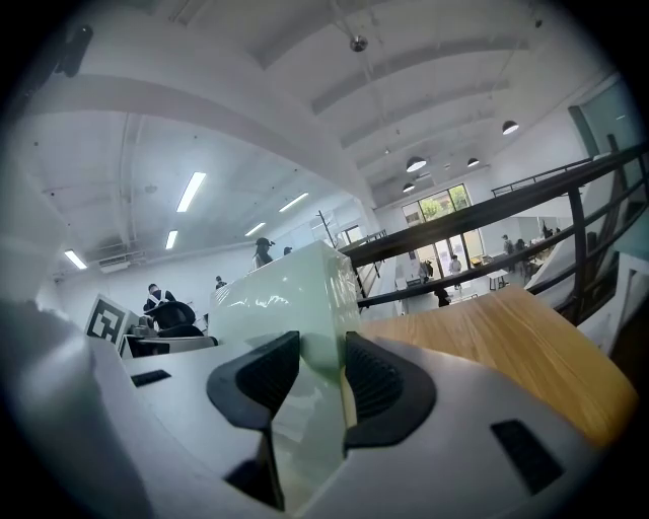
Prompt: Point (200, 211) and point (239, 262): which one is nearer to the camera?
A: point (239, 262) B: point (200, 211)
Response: B: point (200, 211)

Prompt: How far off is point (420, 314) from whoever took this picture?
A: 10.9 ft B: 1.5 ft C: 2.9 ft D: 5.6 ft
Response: B: 1.5 ft

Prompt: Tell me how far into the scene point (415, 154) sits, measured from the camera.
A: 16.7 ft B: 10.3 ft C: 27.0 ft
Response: A: 16.7 ft

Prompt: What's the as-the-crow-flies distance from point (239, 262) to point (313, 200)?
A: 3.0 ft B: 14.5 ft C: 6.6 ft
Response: B: 14.5 ft

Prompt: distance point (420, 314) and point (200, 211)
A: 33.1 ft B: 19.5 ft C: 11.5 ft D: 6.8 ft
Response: B: 19.5 ft

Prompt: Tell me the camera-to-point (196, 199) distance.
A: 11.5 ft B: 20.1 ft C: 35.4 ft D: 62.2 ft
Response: A: 11.5 ft

